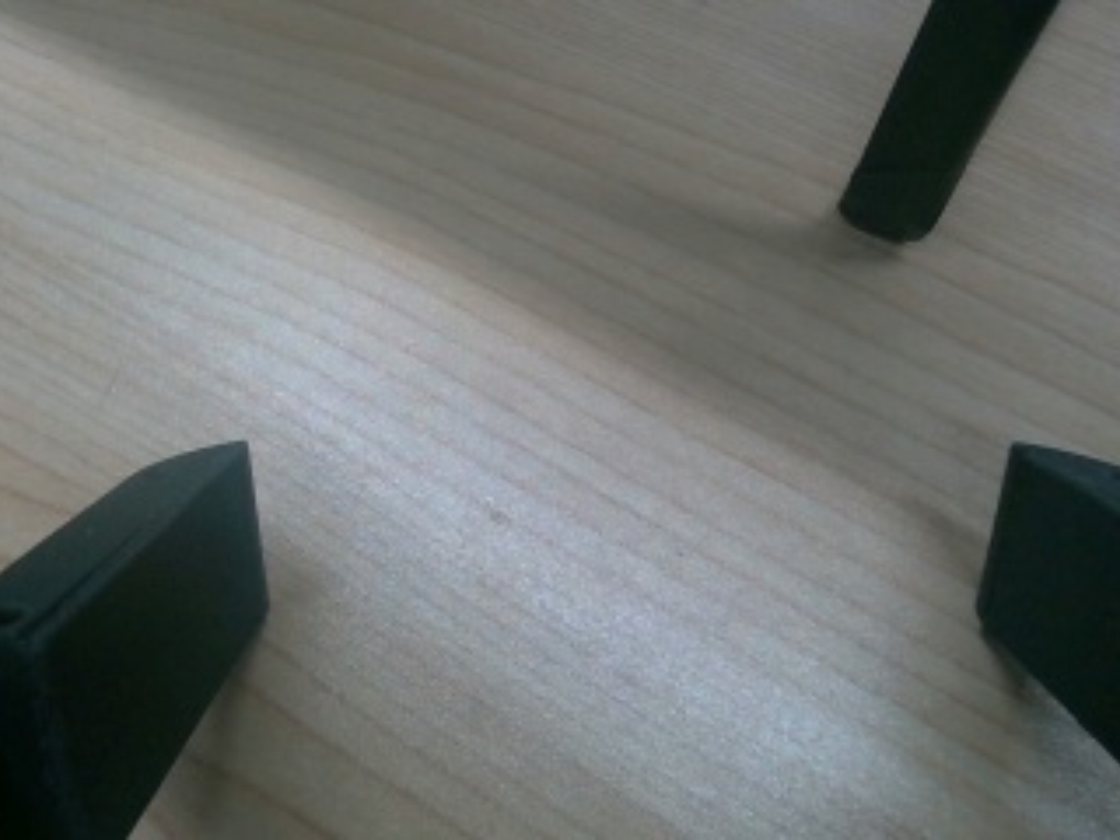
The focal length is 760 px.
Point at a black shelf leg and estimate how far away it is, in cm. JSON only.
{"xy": [932, 120], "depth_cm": 10.4}
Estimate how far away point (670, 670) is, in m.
0.091
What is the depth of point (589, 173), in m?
0.129
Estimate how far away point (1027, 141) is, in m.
0.134
